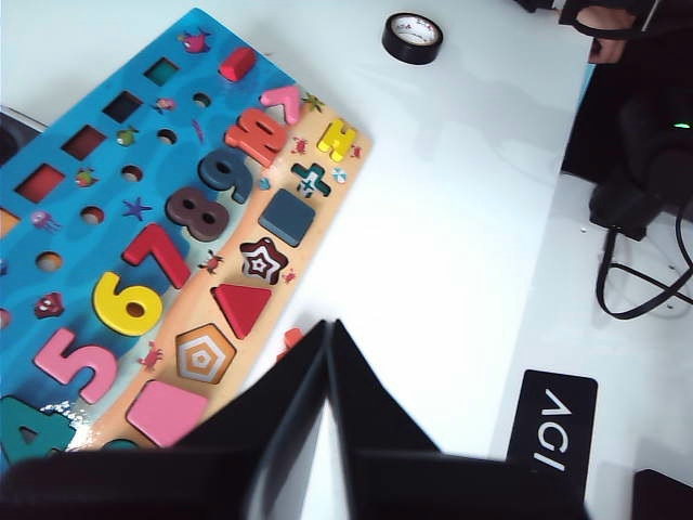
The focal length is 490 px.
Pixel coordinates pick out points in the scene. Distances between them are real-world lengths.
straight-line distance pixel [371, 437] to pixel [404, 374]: 0.32m
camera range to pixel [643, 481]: 0.42m
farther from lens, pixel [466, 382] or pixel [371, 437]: Pixel [466, 382]
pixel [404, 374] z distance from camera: 0.38m
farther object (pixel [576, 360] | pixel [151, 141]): Pixel [576, 360]
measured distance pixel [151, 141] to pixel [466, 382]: 0.31m
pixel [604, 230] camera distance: 0.58m
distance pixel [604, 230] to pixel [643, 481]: 0.28m
